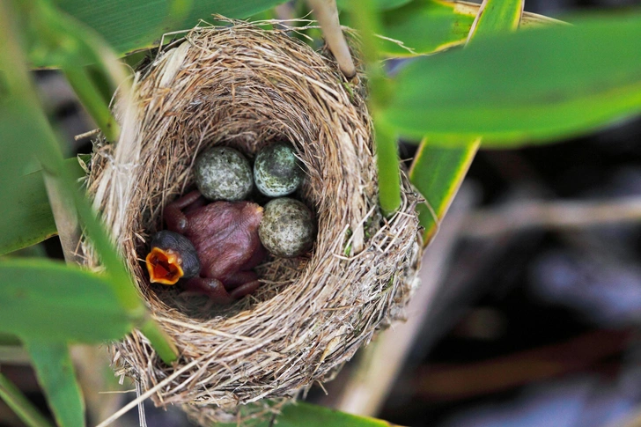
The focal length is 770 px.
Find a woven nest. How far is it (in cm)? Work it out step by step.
Location: (292, 290)
Opposite edges: (229, 26), (282, 396)
Size in the image = √((282 - 229)² + (396 - 26)²) = 374 px
True size ≈ 8.8 cm
Depth = focal length · true size / size in the image = 770 · 8.8 / 374 = 18.1 cm
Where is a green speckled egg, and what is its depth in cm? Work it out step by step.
Location: (287, 228)
Opposite edges: (278, 199), (295, 255)
Size in the image = √((295 - 278)² + (255 - 199)²) = 59 px
True size ≈ 1.6 cm
Depth = focal length · true size / size in the image = 770 · 1.6 / 59 = 20.9 cm
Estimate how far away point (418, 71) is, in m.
0.114
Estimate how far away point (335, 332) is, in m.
0.176
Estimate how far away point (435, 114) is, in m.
0.110
